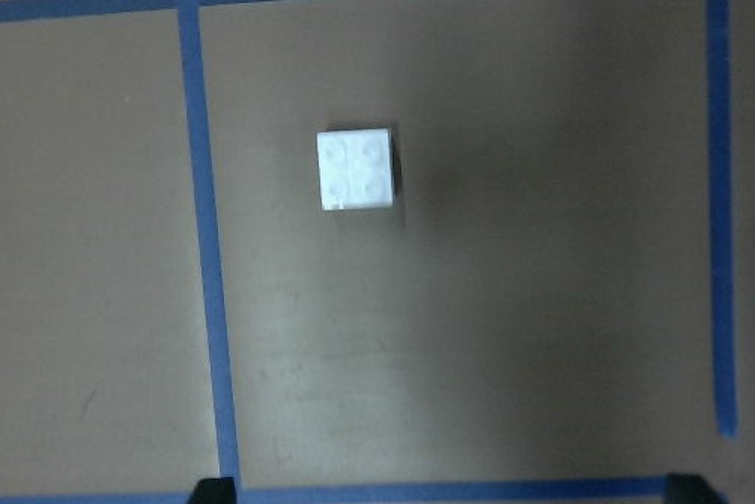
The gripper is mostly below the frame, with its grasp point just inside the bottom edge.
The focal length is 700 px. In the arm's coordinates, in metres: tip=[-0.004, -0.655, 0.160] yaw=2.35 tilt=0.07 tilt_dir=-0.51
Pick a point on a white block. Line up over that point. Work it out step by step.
White block: at (354, 155)
Where the gripper would land: (449, 309)
Error right in the picture ≈ -0.044 m
Error up in the picture ≈ 0.073 m
Picture right, in the arm's axes = (cos(yaw), sin(yaw)) = (cos(2.35), sin(2.35)) = (-0.703, 0.711)
Picture up, in the arm's axes = (-sin(yaw), cos(yaw)) = (-0.711, -0.703)
Move = error right * picture right + error up * picture up = -0.044 * (-0.703, 0.711) + 0.073 * (-0.711, -0.703) = (-0.021, -0.083) m
Target = tip + move = (-0.004, -0.655) + (-0.021, -0.083) = (-0.025, -0.738) m
Length of the move = sqrt((-0.021)^2 + (-0.083)^2) = 0.086 m
Lined up to begin with (within 0.02 m)? 0.086 >= 0.02, so no
